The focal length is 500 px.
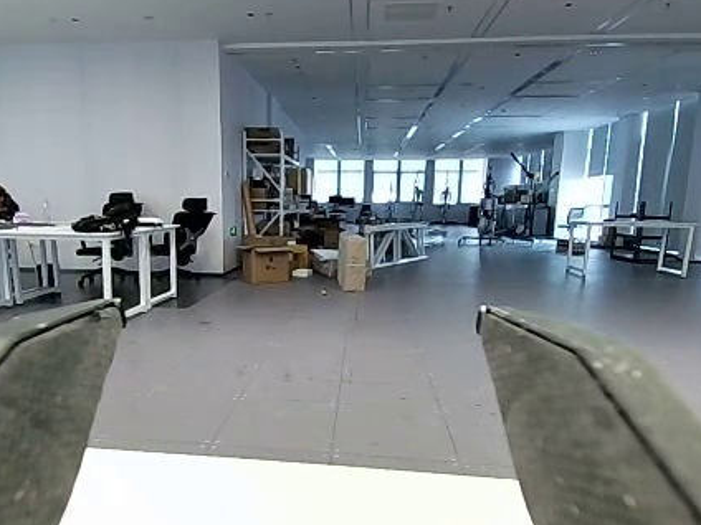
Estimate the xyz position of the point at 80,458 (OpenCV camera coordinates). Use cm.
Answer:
(-4.8, 3.5, 8.5)

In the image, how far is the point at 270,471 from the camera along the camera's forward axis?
1.451 feet

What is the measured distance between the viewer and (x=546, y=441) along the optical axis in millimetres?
77

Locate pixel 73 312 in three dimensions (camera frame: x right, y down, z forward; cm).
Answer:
(-4.8, 0.9, 8.3)

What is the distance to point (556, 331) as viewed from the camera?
80 millimetres

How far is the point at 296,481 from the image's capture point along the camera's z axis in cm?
42.6

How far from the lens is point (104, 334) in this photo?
0.091 metres

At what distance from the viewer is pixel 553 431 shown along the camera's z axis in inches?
2.97

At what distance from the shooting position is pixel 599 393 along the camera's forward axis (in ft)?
0.222

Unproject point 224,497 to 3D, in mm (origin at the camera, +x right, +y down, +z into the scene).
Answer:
(-105, 196, 399)

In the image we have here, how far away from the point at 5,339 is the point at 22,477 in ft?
0.066

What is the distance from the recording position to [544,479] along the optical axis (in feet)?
0.254

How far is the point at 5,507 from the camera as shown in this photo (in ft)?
0.208
